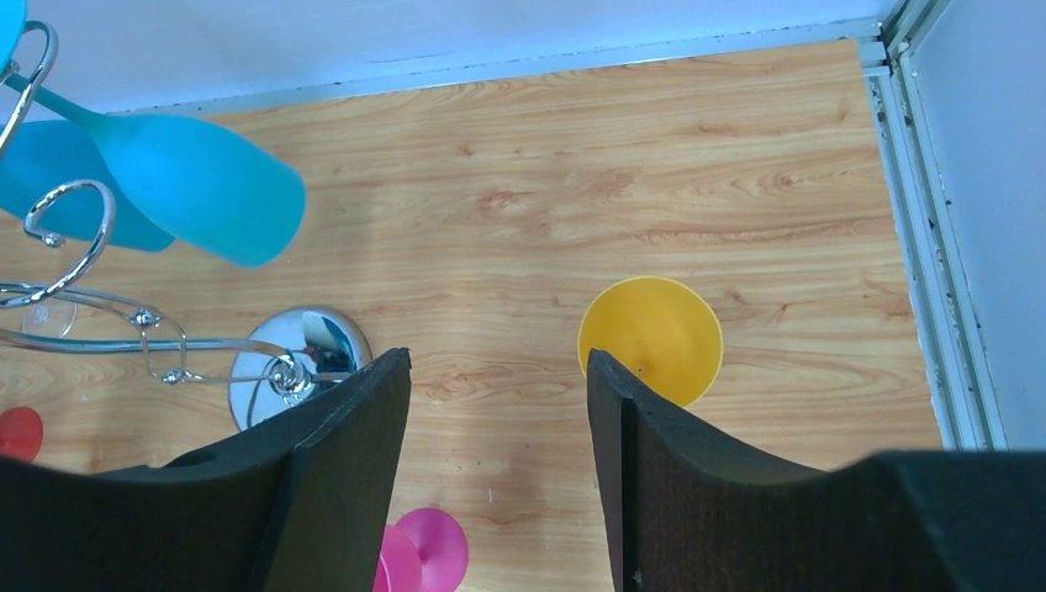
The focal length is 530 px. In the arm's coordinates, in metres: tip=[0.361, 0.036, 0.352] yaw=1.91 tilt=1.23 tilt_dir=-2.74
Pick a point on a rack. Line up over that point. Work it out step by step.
Rack: pixel (325, 342)
Going straight down, the gripper lands at: (580, 450)
Gap right in the picture ≈ -0.238 m
Gap up in the picture ≈ 0.101 m
Picture right, in the arm's axes = (cos(yaw), sin(yaw)) = (cos(1.91), sin(1.91)) = (-0.333, 0.943)
Picture up, in the arm's axes = (-sin(yaw), cos(yaw)) = (-0.943, -0.333)
Move = gap right · picture right + gap up · picture up = -0.238 · (-0.333, 0.943) + 0.101 · (-0.943, -0.333) = (-0.016, -0.258) m
New position = tip + move = (0.361, 0.036) + (-0.016, -0.258) = (0.345, -0.222) m
Distance to move = √((-0.016)² + (-0.258)²) = 0.258 m
Lined up before the move (within 0.02 m)? 0.258 ≥ 0.02, so no
